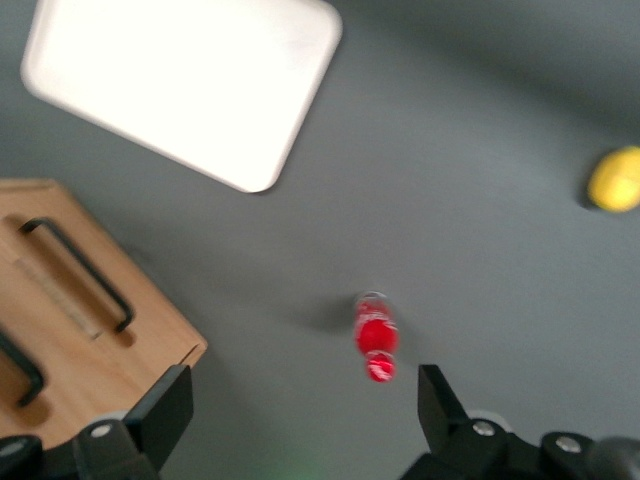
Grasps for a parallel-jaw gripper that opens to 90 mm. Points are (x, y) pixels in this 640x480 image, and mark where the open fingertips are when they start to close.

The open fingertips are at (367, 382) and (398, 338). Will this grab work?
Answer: Yes

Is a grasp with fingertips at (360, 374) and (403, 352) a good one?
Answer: Yes

